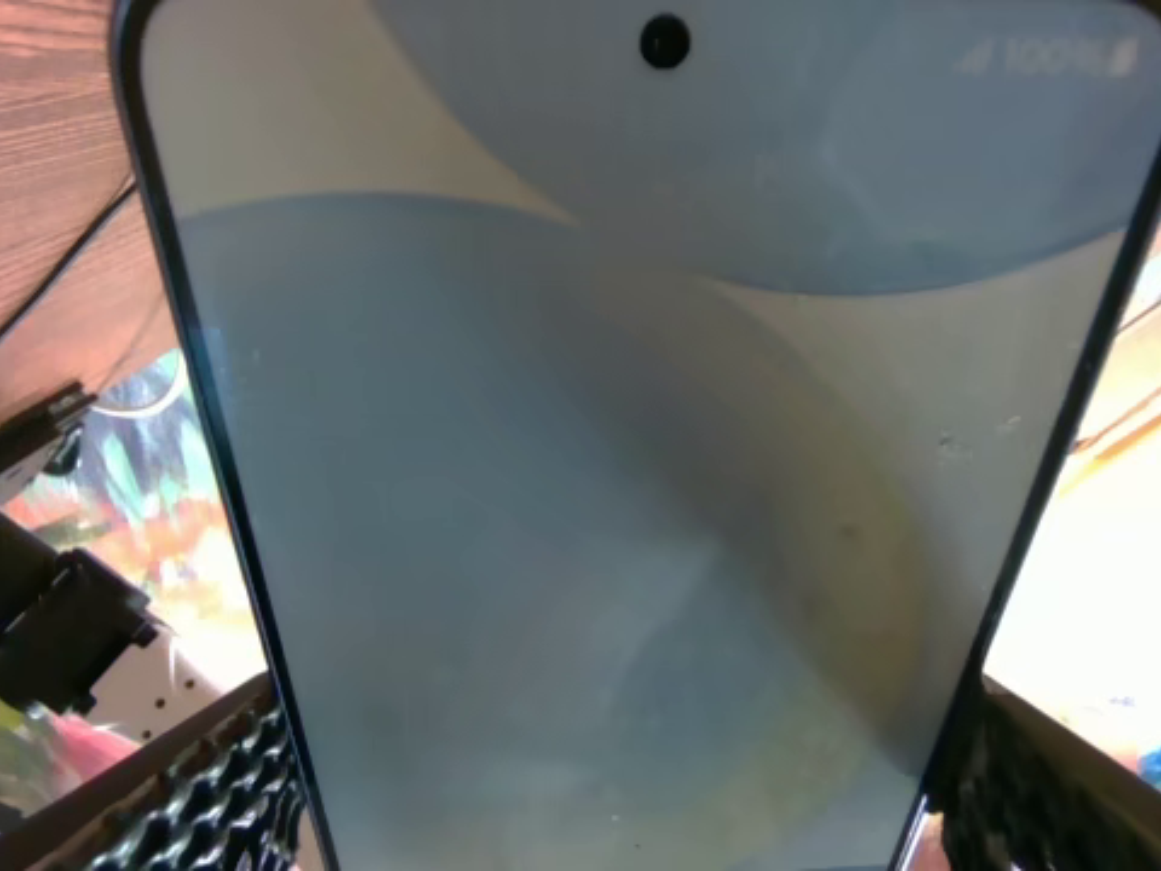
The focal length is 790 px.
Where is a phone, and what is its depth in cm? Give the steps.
Pixel: (644, 485)
Endpoints: (211, 435), (1070, 435)
Size in pixels = 1070 - 211 = 859 px
Real size ~ 7.5 cm
Depth = focal length * real size / size in pixels = 790 * 7.5 / 859 = 6.9 cm
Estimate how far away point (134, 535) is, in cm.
117.6
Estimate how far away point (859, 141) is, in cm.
5.8
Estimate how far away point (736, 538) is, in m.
0.074
